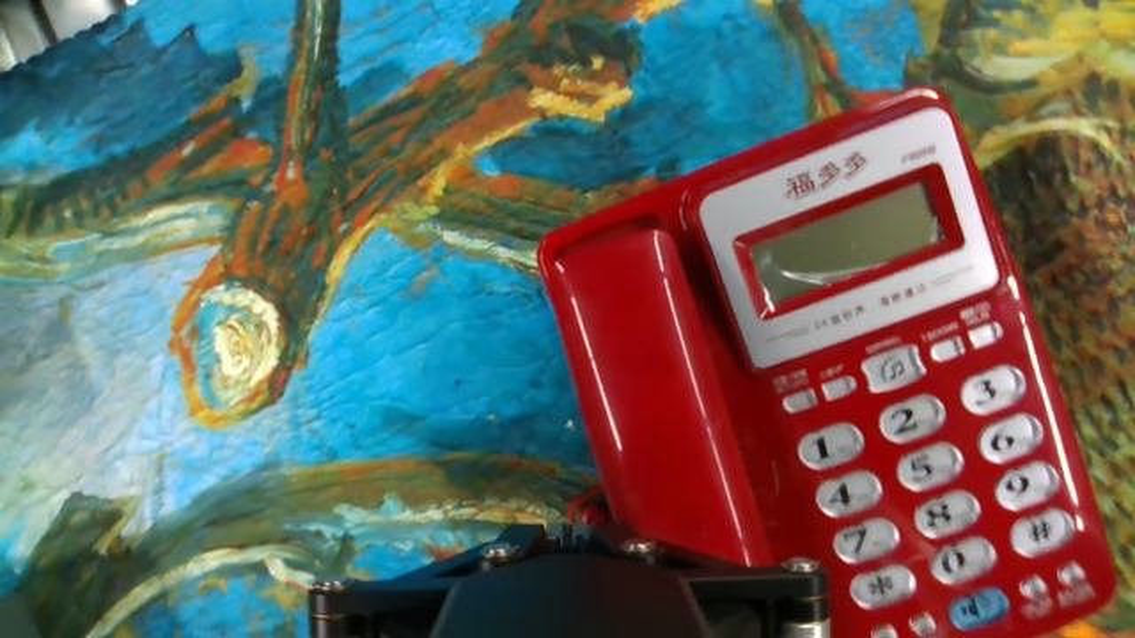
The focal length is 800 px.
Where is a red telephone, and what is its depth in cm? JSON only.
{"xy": [825, 413], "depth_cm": 29.7}
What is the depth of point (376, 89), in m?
0.38
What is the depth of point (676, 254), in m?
0.29
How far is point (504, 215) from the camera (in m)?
0.36
